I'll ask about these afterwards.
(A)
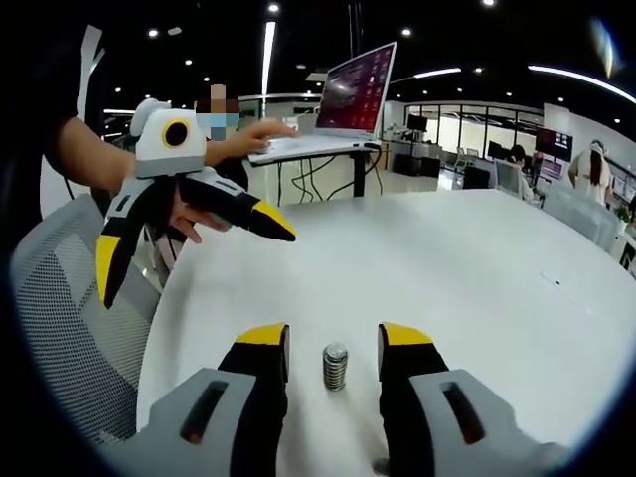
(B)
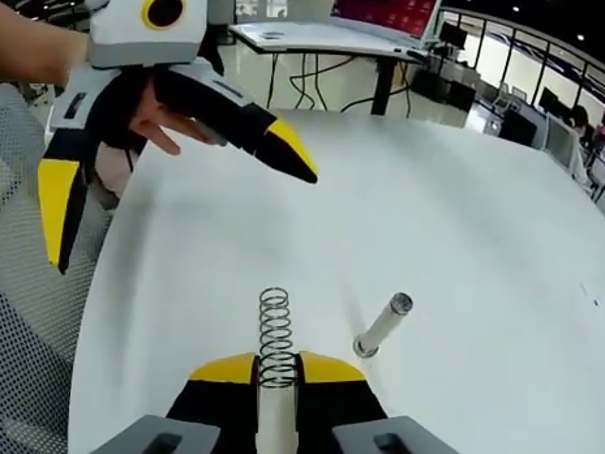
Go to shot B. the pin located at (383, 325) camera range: 5 in
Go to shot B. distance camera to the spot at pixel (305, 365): 4 in
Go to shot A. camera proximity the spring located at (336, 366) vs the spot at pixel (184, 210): The spring located at (336, 366)
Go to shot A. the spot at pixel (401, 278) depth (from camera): 10 in
